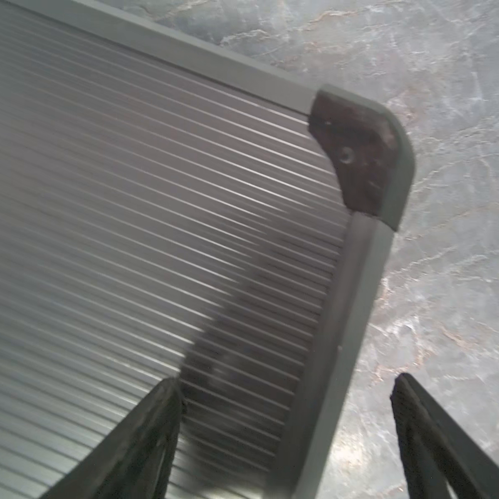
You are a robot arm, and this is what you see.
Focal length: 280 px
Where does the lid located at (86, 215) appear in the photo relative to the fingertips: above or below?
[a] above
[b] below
[a]

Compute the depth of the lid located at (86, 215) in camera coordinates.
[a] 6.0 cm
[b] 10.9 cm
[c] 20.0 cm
[b]

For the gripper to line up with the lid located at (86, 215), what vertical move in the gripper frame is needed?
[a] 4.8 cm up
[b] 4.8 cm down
[a]

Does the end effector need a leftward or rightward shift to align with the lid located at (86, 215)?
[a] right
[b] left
[b]

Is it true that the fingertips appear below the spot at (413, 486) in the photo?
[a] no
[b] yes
[a]

